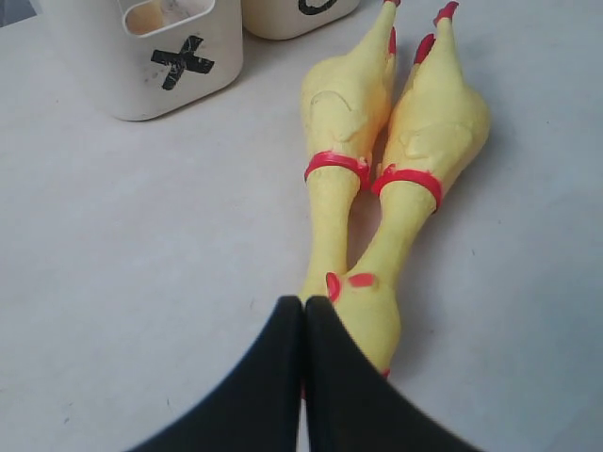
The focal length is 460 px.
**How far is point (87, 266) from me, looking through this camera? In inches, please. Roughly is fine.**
14 in.

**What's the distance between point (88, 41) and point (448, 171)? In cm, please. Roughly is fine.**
30 cm.

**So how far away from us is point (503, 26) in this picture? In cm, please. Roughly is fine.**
55 cm.

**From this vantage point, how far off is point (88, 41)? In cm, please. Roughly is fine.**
37 cm.

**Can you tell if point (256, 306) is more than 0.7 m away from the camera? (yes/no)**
No.

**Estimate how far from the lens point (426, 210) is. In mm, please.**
329 mm.

